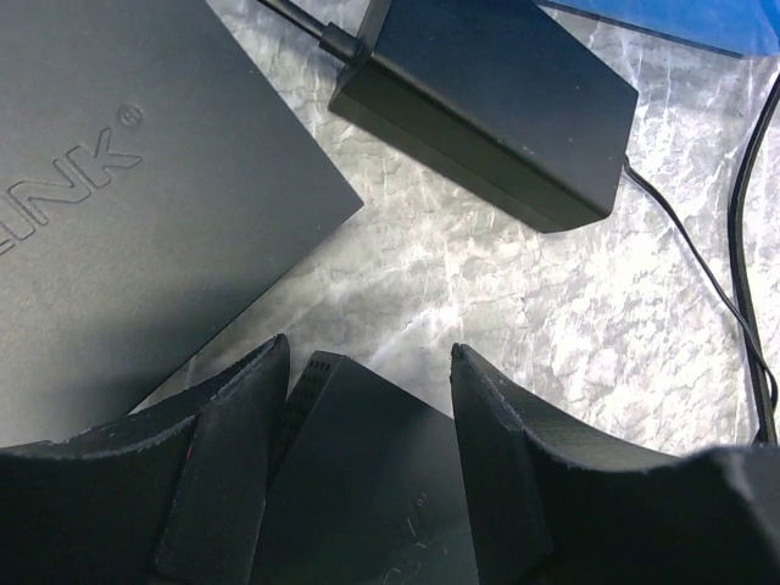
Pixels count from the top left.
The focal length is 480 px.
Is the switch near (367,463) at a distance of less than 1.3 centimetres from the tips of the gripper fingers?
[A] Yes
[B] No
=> [B]
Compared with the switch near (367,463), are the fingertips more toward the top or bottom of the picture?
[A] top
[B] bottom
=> [A]
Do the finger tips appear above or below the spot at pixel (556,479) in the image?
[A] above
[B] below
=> [A]
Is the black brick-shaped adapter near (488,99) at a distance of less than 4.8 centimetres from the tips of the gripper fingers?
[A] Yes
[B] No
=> [B]
